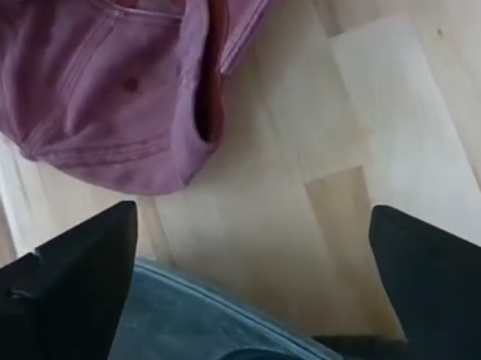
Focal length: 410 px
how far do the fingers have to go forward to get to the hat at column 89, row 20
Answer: 0.166 m.
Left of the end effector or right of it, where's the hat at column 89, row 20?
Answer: Left.
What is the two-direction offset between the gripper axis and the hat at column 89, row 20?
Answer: 0.096 m to the left and 0.049 m up.
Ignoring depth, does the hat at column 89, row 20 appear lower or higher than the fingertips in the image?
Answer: Higher.
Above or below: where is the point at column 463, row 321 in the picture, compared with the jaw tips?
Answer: Below.
